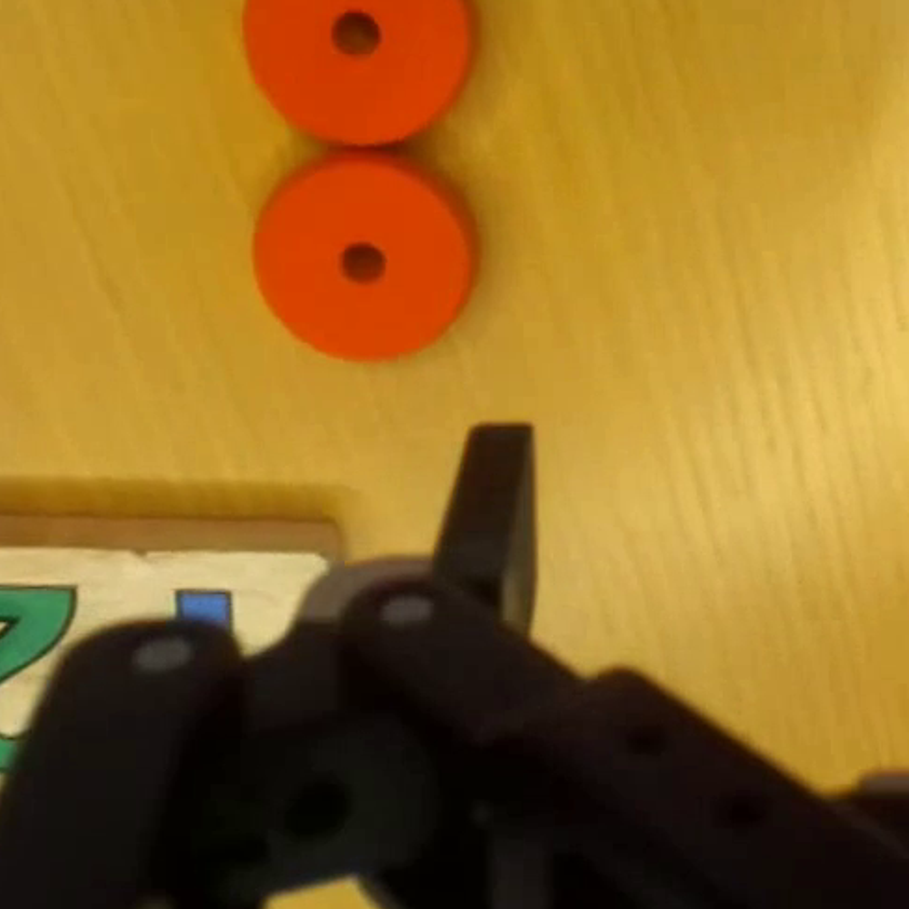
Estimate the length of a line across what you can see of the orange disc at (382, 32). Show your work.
Actual span ≈ 3.6 cm
Edges: (244, 32), (470, 32)
Span in pixels = 470 - 244 = 226 px
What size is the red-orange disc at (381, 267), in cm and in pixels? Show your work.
Actual span ≈ 3.6 cm
Edges: (268, 200), (457, 313)
Span in pixels = sqrt((457 - 268)^2 + (313 - 200)^2) = 220 px
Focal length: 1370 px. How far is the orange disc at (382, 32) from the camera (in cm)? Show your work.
Distance from the camera = focal length * actual span / span in pixels = 1370 * 3.6 / 226 = 21.8 cm
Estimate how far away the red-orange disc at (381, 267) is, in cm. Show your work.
Distance from the camera = focal length * actual span / span in pixels = 1370 * 3.6 / 220 = 22.4 cm
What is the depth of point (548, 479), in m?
0.257
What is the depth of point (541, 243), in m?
0.241
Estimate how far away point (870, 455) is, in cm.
25.9
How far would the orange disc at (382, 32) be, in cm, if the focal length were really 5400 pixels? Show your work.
Distance from the camera = focal length * actual span / span in pixels = 5400 * 3.6 / 226 = 86.0 cm
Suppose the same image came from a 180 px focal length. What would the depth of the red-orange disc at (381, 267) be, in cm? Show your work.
Distance from the camera = focal length * actual span / span in pixels = 180 * 3.6 / 220 = 2.9 cm
